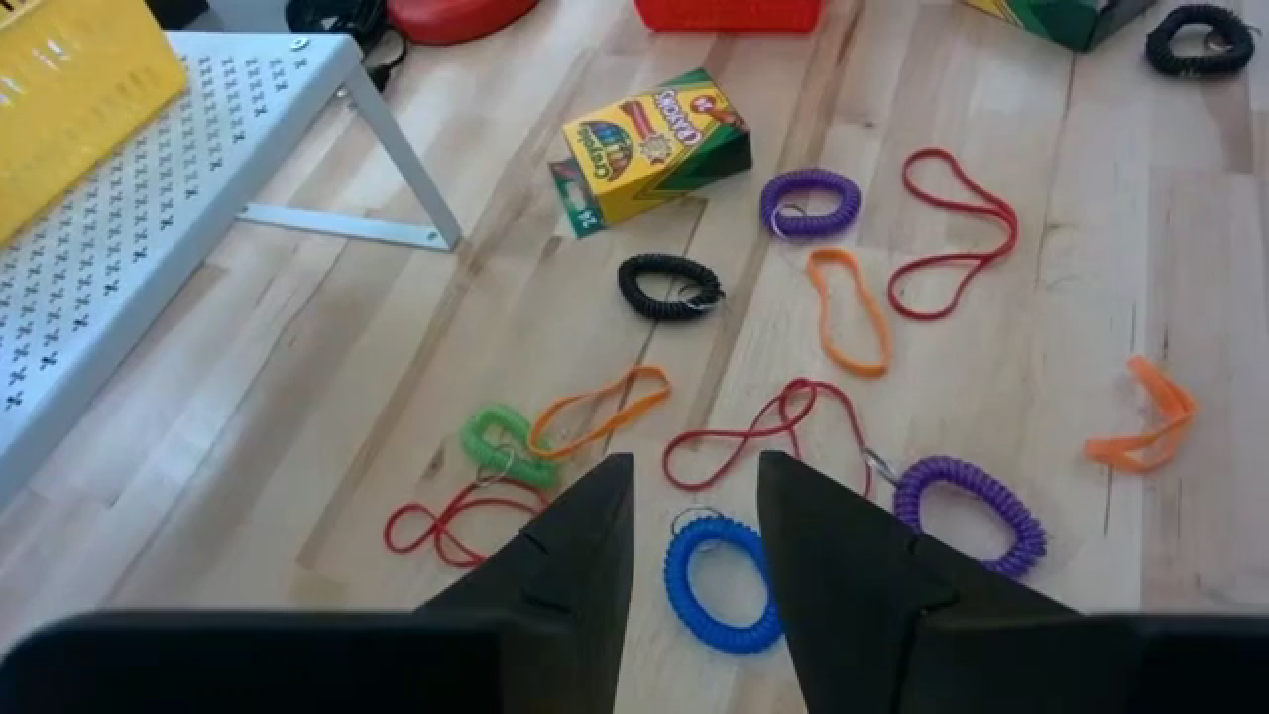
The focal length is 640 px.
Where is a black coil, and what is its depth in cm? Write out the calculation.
Position in the image: (681, 310)
Edges: (619, 287), (720, 287)
Span in pixels = 720 - 619 = 101 px
Physical span ≈ 5.5 cm
Distance = focal length × physical span / span in pixels = 640 × 5.5 / 101 = 34.9 cm
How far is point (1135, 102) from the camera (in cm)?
34.9
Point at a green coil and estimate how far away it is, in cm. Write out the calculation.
Position in the image: (508, 463)
Edges: (498, 472), (530, 424)
Span in pixels = √((530 - 498)² + (472 - 424)²) = 58 px
Physical span ≈ 2.8 cm
Distance = focal length × physical span / span in pixels = 640 × 2.8 / 58 = 30.9 cm
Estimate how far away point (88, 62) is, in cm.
27.2
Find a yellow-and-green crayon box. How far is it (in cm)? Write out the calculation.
Position in the image: (659, 145)
Edges: (558, 186), (736, 112)
Span in pixels = √((736 - 558)² + (186 - 112)²) = 193 px
Physical span ≈ 12.0 cm
Distance = focal length × physical span / span in pixels = 640 × 12.0 / 193 = 39.8 cm
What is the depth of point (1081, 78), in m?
0.37
